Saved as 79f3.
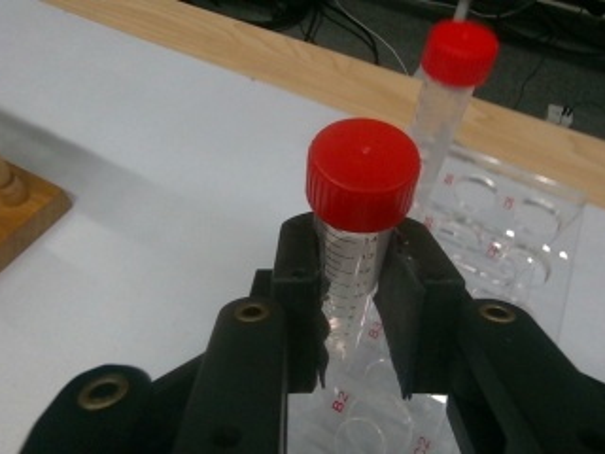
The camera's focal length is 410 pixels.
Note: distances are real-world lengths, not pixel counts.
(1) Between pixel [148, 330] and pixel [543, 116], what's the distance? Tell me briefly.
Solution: Looks like 1.407m.
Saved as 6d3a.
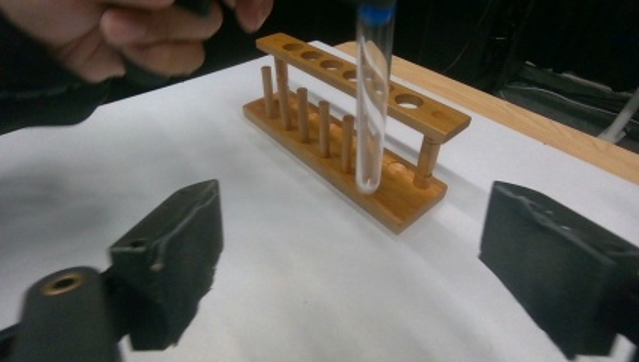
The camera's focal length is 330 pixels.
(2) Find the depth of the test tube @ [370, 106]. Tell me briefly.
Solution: 0.144m from the camera.
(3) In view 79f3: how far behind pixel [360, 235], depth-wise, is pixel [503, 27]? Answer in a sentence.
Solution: That's about 1.479m.
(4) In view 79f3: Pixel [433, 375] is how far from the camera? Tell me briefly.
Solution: Roughly 0.078m from the viewpoint.
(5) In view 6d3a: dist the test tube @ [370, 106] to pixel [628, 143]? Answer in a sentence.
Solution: It comes to 1.780m.
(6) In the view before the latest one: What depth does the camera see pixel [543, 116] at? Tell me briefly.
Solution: Estimated at 1.264m.
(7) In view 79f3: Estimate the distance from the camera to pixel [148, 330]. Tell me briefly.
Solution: Approximately 0.198m.
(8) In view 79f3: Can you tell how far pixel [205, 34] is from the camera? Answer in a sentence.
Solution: Pixel [205, 34] sits about 0.389m away.
